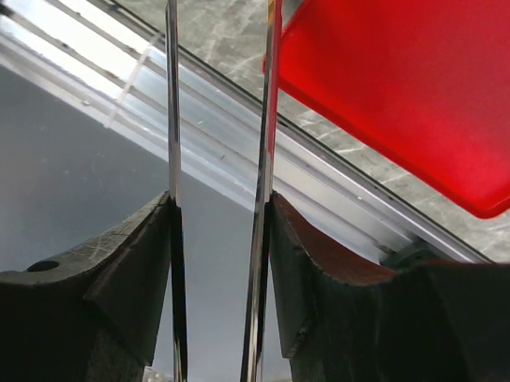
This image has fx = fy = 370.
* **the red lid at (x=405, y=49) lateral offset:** right by 12.1 cm
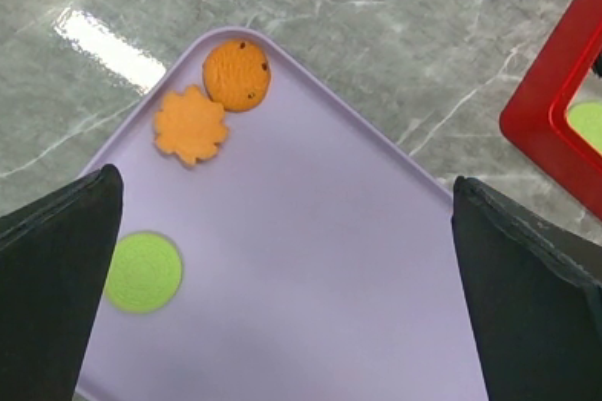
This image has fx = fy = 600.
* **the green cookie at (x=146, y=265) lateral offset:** left by 8.7 cm
